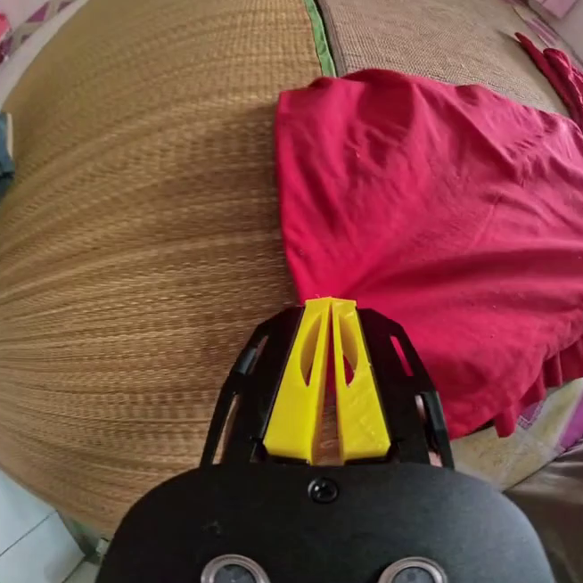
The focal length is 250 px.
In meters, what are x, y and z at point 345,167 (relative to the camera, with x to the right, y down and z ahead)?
(0.037, -0.091, 0.167)

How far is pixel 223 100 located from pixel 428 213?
204 millimetres

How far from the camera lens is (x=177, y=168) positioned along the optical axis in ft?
0.59

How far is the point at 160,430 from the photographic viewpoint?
0.546 feet

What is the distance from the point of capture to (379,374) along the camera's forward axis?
7.7cm

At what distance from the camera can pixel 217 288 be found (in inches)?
6.85

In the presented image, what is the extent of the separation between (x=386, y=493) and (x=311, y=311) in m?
0.08

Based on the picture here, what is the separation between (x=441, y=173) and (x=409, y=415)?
0.656 feet

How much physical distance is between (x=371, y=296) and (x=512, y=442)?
0.23m

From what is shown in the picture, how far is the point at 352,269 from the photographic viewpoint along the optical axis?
0.16 meters

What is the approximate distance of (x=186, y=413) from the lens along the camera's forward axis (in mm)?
167

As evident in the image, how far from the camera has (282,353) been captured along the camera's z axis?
90mm

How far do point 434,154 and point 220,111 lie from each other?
18.9cm

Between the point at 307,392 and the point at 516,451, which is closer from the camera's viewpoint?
the point at 307,392

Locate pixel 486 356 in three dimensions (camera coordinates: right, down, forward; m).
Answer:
(0.144, 0.049, 0.146)

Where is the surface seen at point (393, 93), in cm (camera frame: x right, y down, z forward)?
(8.3, -18.1, 17.2)

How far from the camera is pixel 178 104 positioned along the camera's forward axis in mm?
186

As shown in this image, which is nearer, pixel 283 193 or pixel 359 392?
pixel 359 392

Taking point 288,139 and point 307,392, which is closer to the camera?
point 307,392

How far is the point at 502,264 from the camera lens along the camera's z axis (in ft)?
0.53

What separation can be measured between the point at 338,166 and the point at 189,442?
23.2 centimetres
